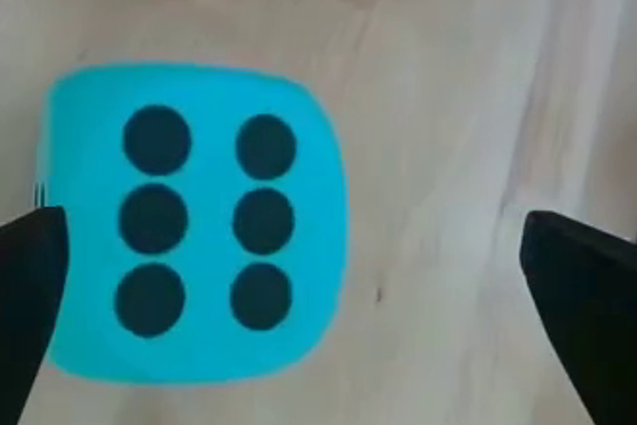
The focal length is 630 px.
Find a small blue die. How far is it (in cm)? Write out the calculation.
Location: (193, 178)
Edge pixels: (191, 66), (191, 381)
Span in the image = 381 - 66 = 315 px
True span ~ 8.7 cm
Distance from the camera = focal length * true span / span in the image = 630 * 8.7 / 315 = 17.4 cm
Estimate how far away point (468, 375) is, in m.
0.309
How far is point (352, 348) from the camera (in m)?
0.283
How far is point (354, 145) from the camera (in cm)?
29.5
